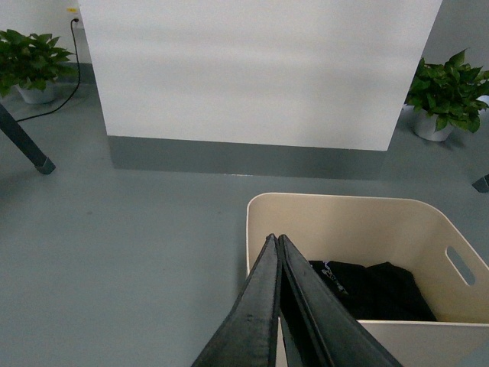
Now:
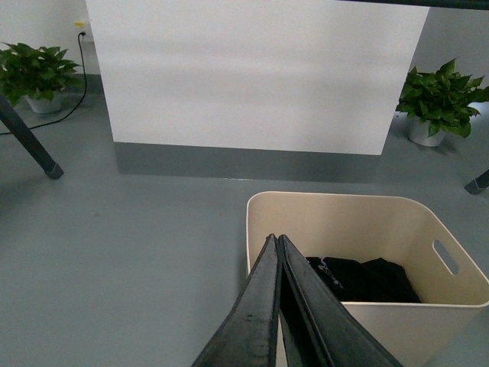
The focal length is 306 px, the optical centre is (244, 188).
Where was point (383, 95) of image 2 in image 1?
[392, 89]
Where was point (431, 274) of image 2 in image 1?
[443, 282]
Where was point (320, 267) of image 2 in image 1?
[324, 271]
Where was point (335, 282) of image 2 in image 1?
[340, 288]
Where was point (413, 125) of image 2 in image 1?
[419, 118]
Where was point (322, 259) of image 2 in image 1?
[326, 263]
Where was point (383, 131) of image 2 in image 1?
[391, 126]
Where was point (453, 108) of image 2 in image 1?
[462, 102]
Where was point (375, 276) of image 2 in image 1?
[382, 282]
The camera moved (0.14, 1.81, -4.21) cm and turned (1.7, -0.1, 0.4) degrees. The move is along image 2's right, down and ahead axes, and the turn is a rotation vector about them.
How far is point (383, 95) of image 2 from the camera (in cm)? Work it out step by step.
Match in image 1: (392, 89)
Lens distortion: small
Corrected for the turn = (392, 89) rotated by (-1.7, 0.1, -0.4) degrees = (391, 98)
Parallax in x = 391 - 383 = 8 px, too small to triangulate
Depth by eye: about 89.4 cm
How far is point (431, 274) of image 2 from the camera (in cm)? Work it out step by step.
Match in image 1: (443, 282)
Lens distortion: small
Corrected for the turn = (443, 282) rotated by (-1.7, 0.1, -0.4) degrees = (446, 291)
Parallax in y = 291 - 274 = 17 px
Pixels from centre = 291 - 188 = 103 px
Depth = (focal length * move down - pixels from centre * move ahead) / parallax = (306 * 1.81 - 103 * (-4.21)) / 17 = (553.86 - (-433.63)) / 17 = 987.49 / 17 = 58.1 cm
